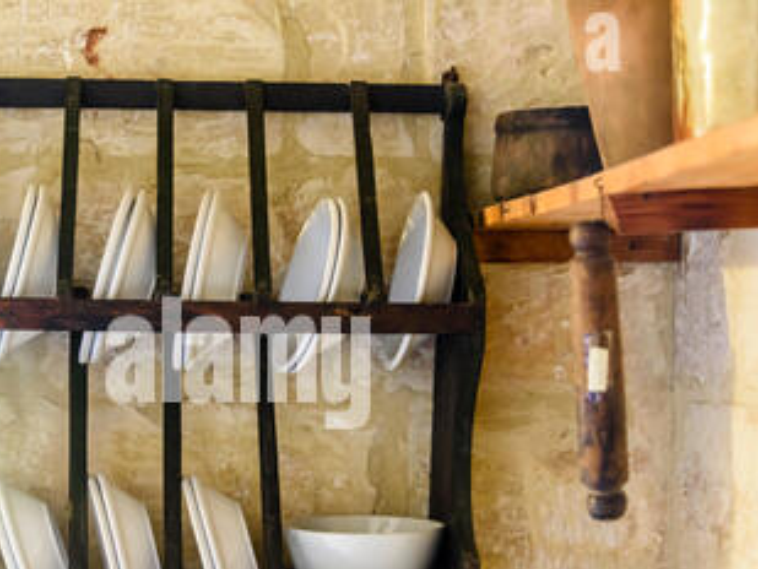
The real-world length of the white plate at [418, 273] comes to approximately 0.23 m.
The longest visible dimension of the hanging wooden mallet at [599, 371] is 0.34 m.
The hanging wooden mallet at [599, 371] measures 0.05 m across.
